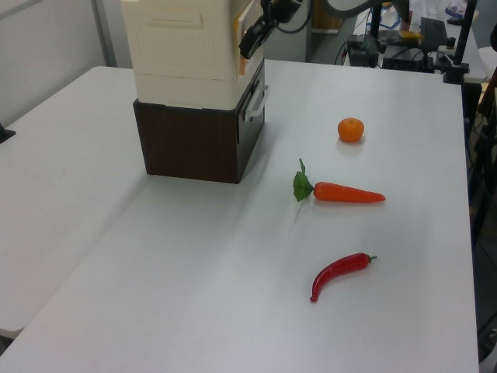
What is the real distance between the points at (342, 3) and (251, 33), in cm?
22.7
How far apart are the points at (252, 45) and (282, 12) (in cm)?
9.4
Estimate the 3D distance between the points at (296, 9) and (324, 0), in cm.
14.6
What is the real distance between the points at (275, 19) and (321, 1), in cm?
15.1
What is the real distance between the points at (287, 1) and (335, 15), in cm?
14.2
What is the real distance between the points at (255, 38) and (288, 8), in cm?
8.9
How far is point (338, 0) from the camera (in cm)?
82.1
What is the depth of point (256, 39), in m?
0.993
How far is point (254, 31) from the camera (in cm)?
98.0
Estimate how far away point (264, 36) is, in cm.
102.2
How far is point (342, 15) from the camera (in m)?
0.847
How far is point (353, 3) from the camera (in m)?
0.821
